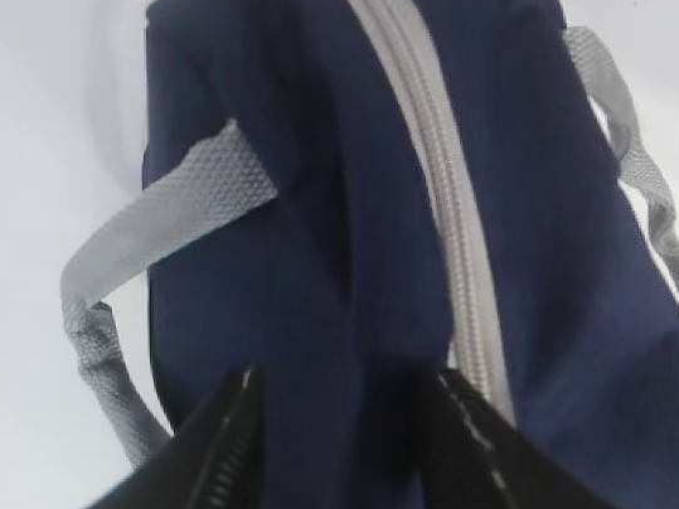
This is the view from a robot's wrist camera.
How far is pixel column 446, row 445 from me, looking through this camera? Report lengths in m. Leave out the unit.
0.098
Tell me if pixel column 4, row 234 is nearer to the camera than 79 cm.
yep
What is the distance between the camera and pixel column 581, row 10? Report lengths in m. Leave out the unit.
0.403
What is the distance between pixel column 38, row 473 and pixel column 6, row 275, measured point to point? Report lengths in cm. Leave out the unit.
10.3
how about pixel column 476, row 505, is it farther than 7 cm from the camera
yep
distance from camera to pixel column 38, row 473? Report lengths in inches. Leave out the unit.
12.6
